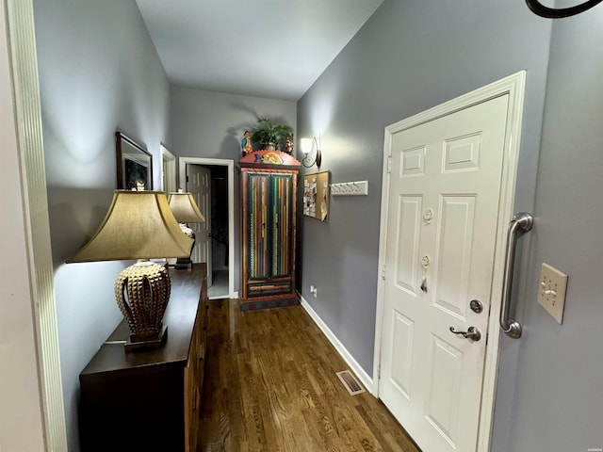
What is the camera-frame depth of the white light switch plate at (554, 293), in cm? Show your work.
Edges: (542, 263), (561, 324)
Actual size across the line of sight ≈ 21.3 cm
Size in the image = √((561 - 542)² + (324 - 263)²) = 64 px
Focal length ≈ 260 px
Depth = focal length · actual size / size in the image = 260 · 21.3 / 64 = 86.5 cm
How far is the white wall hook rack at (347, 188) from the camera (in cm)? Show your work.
Edges: (330, 188), (368, 188)
Actual size across the line of sight ≈ 33.2 cm
Size in the image = 368 - 330 = 38 px
Depth = focal length · actual size / size in the image = 260 · 33.2 / 38 = 227.2 cm
